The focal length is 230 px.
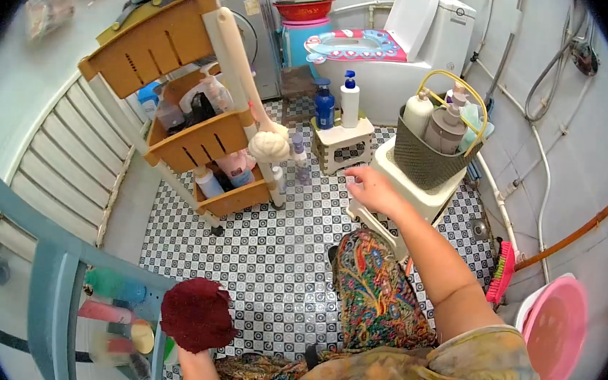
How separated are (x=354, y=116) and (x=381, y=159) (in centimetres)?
31.5

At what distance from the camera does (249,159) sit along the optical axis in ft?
2.87

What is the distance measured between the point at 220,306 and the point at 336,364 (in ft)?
0.74

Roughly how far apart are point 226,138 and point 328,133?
1.428ft

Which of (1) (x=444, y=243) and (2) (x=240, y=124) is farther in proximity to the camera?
(2) (x=240, y=124)

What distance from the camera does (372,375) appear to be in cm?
20.6

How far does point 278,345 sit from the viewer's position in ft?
2.12

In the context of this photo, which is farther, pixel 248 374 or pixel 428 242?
pixel 248 374

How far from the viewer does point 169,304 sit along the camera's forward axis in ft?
0.98

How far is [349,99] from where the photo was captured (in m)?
0.75

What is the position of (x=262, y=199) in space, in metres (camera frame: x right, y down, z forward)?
(-0.180, 0.042, 0.958)

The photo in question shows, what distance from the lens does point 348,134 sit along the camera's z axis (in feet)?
2.85

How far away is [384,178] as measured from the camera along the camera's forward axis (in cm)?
37.3

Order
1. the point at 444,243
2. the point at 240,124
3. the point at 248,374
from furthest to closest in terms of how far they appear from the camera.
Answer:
1. the point at 240,124
2. the point at 248,374
3. the point at 444,243

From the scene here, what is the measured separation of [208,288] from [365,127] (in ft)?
2.64

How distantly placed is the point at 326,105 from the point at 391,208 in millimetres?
566

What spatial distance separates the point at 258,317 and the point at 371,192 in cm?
64.2

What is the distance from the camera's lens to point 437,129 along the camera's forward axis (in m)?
0.37

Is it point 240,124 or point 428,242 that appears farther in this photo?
point 240,124

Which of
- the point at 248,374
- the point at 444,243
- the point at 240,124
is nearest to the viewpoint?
the point at 444,243

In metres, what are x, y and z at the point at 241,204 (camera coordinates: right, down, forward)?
(-0.275, 0.061, 0.958)

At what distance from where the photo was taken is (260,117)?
514mm

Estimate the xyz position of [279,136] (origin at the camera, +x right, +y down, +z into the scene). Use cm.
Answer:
(-5.9, -12.9, 53.2)
